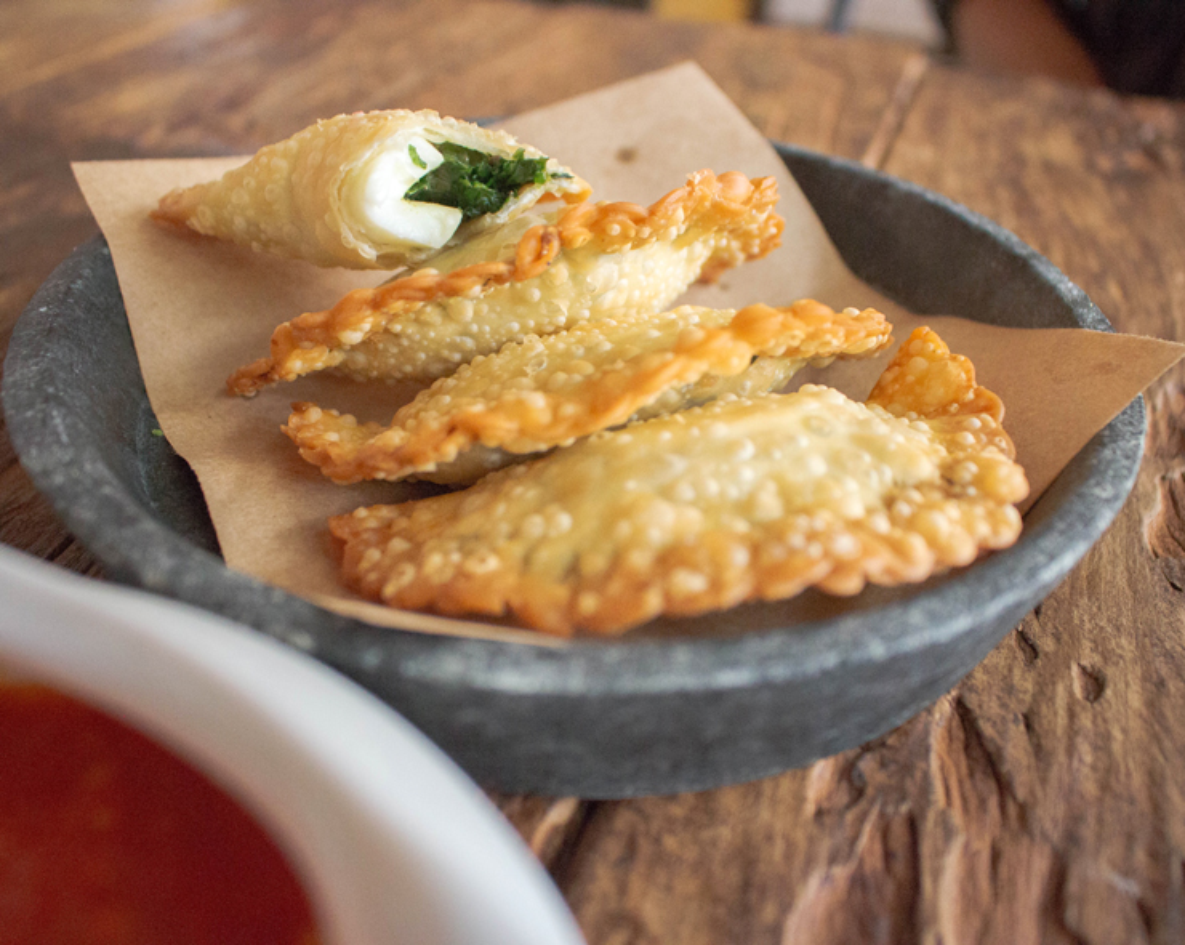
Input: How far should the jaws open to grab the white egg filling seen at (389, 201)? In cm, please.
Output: Probably around 2.0 cm.
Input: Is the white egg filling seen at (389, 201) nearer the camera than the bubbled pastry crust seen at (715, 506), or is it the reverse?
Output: the bubbled pastry crust
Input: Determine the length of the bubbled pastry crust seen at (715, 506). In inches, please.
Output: My estimate is 4.4 in.
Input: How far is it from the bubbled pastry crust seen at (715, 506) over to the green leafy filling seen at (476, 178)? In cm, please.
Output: Just about 9.6 cm.
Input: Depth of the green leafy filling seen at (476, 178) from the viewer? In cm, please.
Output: Depth: 25.6 cm.
